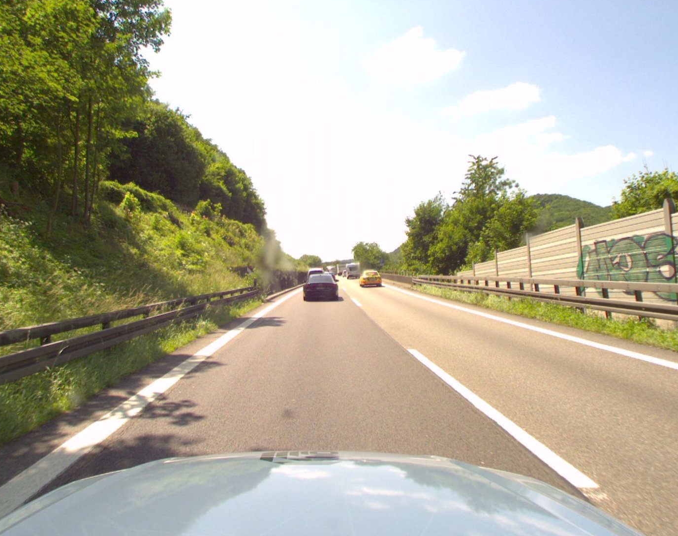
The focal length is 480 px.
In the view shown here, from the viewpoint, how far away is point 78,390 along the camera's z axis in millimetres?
5560

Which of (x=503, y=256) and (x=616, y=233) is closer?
(x=616, y=233)

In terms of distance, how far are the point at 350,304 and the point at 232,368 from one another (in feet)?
47.3

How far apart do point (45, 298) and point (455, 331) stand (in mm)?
10184

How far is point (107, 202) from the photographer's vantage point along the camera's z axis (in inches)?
998

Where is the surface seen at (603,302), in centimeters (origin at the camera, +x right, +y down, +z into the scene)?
(659, 87, 1277)

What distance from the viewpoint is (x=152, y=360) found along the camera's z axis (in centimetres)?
799

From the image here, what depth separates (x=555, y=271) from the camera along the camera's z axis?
61.1ft

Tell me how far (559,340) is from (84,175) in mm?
23446

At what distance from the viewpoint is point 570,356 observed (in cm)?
885

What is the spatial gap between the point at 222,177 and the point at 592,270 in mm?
66923

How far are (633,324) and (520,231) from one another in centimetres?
1833

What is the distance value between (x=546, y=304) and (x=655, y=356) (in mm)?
6655

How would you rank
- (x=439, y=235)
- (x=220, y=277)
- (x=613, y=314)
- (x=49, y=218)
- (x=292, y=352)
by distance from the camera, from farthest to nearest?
1. (x=439, y=235)
2. (x=220, y=277)
3. (x=49, y=218)
4. (x=613, y=314)
5. (x=292, y=352)

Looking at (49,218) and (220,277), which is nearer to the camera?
(49,218)

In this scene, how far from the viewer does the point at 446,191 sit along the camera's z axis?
76.8m

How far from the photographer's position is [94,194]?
79.8ft

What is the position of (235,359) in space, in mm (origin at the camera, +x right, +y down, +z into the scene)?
(-1877, 1597, 8338)

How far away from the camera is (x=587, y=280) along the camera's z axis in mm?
13748

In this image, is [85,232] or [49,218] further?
[85,232]

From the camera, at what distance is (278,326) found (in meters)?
13.6

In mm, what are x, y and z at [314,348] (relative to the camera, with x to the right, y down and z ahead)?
(-529, 1584, 9546)

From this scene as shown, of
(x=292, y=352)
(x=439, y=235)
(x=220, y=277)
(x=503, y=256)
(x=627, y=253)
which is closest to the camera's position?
(x=292, y=352)
